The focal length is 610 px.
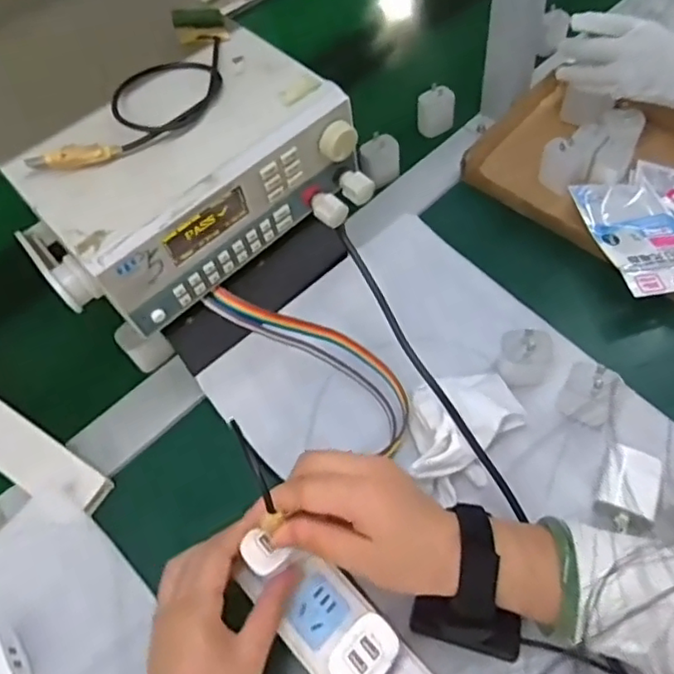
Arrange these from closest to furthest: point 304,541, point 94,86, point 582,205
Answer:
point 304,541, point 94,86, point 582,205

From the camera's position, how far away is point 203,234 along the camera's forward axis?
426 mm

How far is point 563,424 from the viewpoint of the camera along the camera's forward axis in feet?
1.66

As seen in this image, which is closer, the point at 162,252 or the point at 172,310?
the point at 162,252

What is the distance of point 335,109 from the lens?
1.413 ft

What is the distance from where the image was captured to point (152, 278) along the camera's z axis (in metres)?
0.41

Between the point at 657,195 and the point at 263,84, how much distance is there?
1.352 feet

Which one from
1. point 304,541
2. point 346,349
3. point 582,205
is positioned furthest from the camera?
point 582,205

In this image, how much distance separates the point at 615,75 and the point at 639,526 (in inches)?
16.50

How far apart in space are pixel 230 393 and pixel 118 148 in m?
0.22

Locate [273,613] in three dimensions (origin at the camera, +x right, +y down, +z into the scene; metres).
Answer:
(-0.038, 0.166, 0.431)

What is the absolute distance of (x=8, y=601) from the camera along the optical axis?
0.47 meters

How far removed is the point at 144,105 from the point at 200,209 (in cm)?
9.5

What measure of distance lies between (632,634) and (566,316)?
12.67 inches

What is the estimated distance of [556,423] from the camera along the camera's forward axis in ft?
1.66

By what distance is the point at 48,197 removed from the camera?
1.347 feet

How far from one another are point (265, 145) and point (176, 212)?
7.7 centimetres

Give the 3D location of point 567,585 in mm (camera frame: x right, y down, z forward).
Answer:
(142, 145, 398)

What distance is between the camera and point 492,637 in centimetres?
42.3

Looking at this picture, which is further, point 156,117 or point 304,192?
point 304,192

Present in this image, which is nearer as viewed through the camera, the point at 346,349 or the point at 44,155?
the point at 44,155

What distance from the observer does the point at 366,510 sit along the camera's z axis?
403mm

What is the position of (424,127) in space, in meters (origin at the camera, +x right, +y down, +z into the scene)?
(0.102, -0.252, 0.678)
